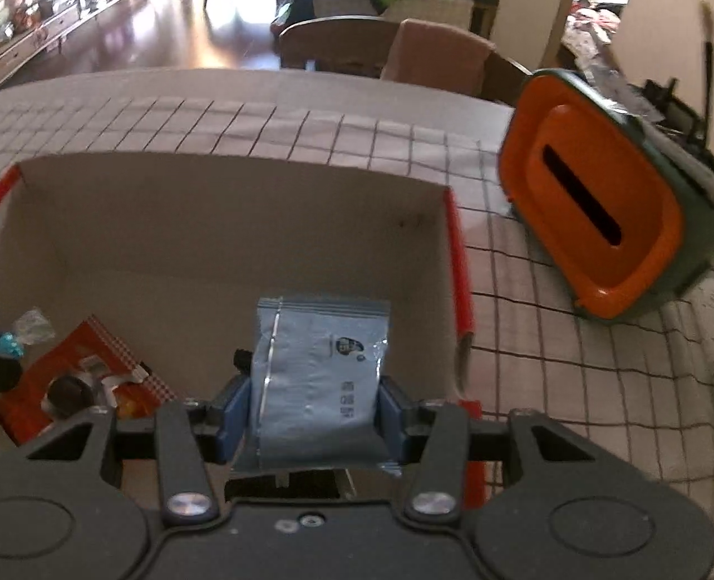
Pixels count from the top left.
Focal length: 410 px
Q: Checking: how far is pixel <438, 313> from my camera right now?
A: 20 cm
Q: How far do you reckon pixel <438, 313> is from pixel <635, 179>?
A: 17 cm
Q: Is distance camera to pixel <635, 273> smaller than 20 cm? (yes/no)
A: No
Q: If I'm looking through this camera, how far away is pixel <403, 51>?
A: 60 cm
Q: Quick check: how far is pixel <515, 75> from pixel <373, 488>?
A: 61 cm
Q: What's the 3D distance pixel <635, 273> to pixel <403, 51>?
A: 54 cm
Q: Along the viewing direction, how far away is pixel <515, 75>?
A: 56 cm
